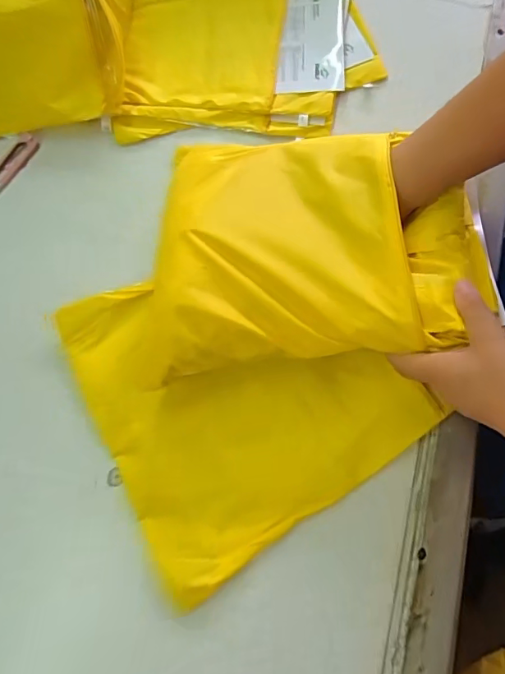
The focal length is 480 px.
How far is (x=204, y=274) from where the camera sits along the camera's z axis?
405 millimetres

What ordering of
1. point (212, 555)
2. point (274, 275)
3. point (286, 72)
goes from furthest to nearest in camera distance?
1. point (286, 72)
2. point (212, 555)
3. point (274, 275)

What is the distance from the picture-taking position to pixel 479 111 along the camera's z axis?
12.08 inches

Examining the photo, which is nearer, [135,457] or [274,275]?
[274,275]

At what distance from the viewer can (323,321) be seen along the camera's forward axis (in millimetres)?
386

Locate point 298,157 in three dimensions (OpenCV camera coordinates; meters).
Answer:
(0.042, -0.173, 0.433)

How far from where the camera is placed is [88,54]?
1.593 feet

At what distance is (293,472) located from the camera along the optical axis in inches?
17.29

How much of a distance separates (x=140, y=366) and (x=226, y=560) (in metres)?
0.17

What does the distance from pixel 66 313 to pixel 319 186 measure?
0.829 ft

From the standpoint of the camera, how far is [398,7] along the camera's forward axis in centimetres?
49.9

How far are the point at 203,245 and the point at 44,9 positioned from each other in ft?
1.05

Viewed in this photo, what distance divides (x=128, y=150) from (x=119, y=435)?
281 millimetres

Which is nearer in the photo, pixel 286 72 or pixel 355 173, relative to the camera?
pixel 355 173

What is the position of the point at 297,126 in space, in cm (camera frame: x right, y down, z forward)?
(4.6, -22.9, 48.3)

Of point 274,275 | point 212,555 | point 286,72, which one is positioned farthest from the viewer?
point 286,72

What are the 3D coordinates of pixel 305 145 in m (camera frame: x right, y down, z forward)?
(0.049, -0.189, 0.439)

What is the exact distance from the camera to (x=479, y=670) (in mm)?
767

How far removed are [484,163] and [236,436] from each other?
30.9cm

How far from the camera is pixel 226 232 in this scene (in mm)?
413

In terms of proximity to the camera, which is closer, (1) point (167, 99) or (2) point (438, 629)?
(2) point (438, 629)

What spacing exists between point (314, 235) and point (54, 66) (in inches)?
12.97

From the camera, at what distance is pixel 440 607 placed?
41.1 centimetres
